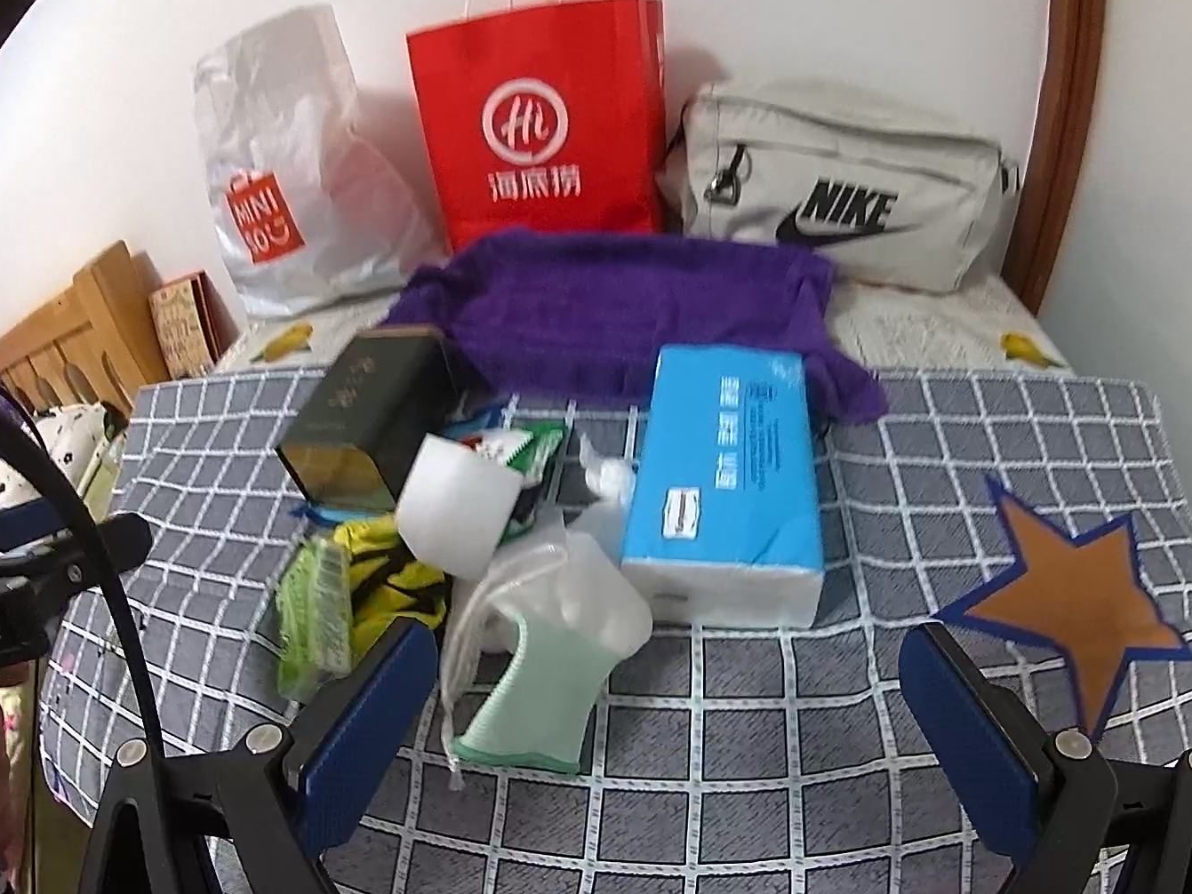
Prompt: Is the white Miniso plastic bag at column 317, row 220 to the right of the blue tissue pack at column 723, row 546 or to the left of it, in the image?
Response: Left.

Prompt: Where the purple cloth at column 574, row 313 currently is, that's where the white Miniso plastic bag at column 317, row 220 should go; what's the move in the camera's left/right, up/down and forward/back directions?
Response: 25.8 centimetres right / 10.4 centimetres down / 4.9 centimetres forward.

Prompt: In this wrist-camera image, is the blue tissue pack at column 723, row 546 closer to the camera than the purple cloth at column 574, row 313 or farther from it?
Response: Closer.

Prompt: Does the blue tissue pack at column 723, row 546 span more than 5.8 centimetres in width?
Response: Yes.

Prompt: Measured from the blue tissue pack at column 723, row 546, is the purple cloth at column 574, row 313 up or down in the camera frame?
Response: Up.

